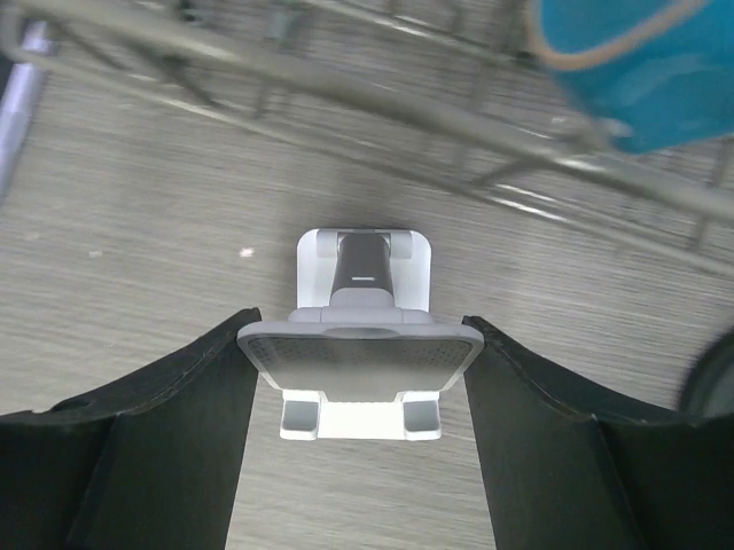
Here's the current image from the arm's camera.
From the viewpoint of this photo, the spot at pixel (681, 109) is 92mm away.
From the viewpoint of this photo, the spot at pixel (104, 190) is 232mm away.
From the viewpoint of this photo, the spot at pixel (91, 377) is 242mm away.
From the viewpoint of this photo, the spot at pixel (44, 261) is 236mm away.
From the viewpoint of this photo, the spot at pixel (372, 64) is 224mm away.
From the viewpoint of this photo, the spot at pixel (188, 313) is 238mm away.
